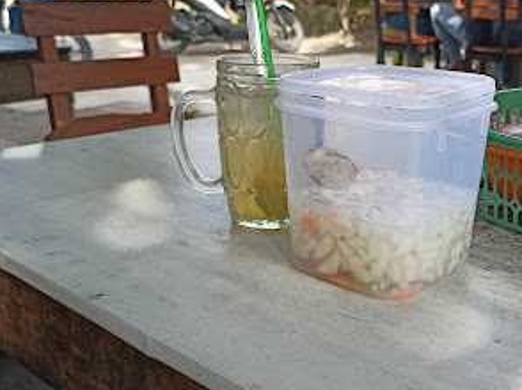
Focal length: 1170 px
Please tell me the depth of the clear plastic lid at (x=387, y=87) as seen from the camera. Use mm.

942 mm

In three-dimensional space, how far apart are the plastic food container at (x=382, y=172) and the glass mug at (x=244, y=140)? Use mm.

191 mm

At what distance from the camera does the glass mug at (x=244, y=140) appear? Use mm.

1067 mm

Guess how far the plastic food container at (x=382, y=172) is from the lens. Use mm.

924 mm

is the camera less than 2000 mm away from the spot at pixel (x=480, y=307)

yes

